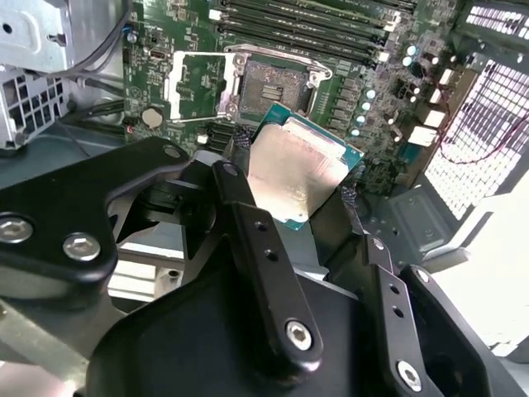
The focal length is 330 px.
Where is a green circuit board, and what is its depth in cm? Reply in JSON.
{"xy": [359, 39], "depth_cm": 28.7}
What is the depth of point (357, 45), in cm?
29.1
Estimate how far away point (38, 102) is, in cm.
29.3
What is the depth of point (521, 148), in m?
0.21
